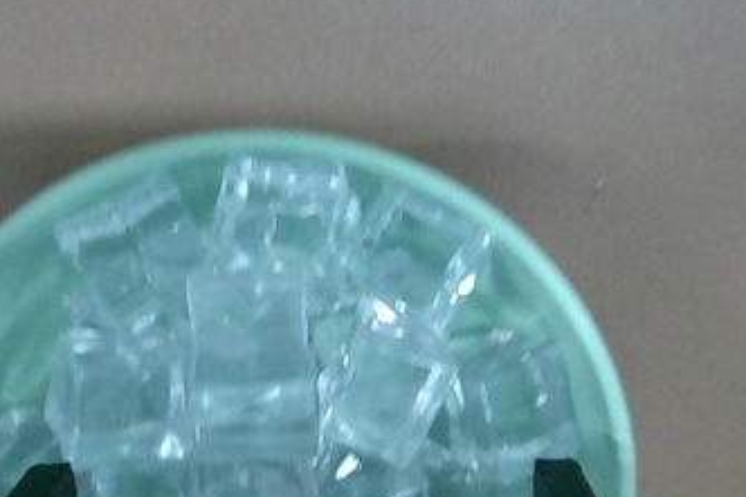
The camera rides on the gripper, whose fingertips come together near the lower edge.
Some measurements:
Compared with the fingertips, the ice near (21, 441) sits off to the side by 2.2 inches left.
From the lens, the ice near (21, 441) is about 6.6 inches away.
